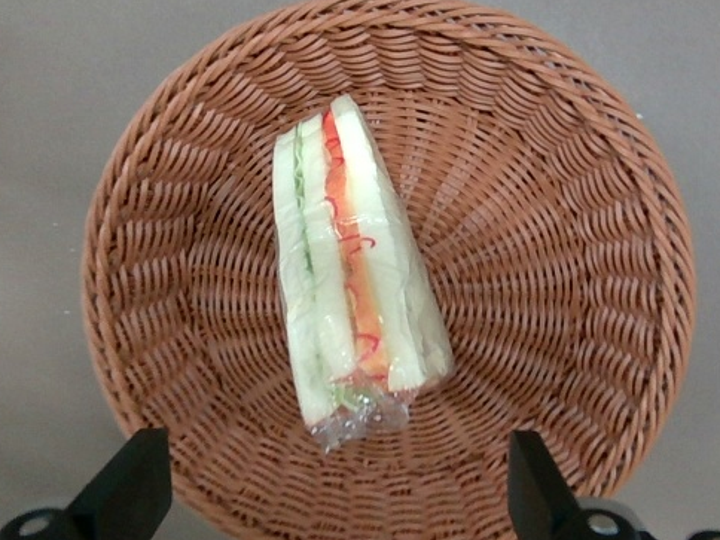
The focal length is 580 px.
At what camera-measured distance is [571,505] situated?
0.113m

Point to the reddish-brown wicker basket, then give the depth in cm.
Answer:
(576, 336), 30.9 cm

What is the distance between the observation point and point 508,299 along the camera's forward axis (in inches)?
12.08

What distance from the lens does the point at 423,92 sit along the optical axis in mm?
293

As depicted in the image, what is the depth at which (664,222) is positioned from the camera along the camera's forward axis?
248mm

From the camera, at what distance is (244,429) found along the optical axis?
0.339 meters

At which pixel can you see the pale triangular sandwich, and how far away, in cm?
(348,271), 22.3 cm

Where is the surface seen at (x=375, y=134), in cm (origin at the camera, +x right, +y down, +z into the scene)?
(0.8, -7.0, 29.6)

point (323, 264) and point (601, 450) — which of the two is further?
point (601, 450)

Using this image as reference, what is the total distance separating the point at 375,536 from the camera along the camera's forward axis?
0.317 m

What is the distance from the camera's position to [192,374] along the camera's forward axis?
0.332 meters

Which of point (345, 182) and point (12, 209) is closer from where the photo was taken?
point (345, 182)

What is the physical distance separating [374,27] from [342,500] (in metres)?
0.251

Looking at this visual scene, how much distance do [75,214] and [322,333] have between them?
0.670 ft

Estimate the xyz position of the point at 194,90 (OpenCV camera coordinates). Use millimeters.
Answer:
(-74, -81, 260)

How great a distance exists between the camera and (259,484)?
1.069 feet

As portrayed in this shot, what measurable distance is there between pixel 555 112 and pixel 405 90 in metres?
0.078

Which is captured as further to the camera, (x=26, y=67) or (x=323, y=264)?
(x=26, y=67)

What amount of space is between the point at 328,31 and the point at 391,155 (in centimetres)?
7.1
